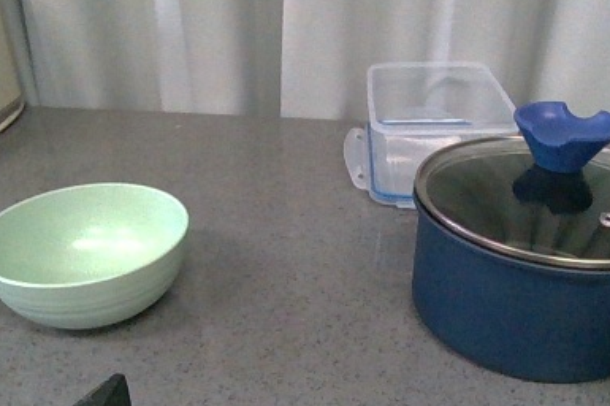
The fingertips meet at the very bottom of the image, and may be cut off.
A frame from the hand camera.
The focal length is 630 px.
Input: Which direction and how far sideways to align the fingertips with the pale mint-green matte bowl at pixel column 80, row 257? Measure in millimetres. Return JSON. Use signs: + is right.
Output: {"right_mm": -190}
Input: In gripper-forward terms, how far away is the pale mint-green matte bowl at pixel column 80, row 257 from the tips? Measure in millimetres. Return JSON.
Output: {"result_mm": 322}
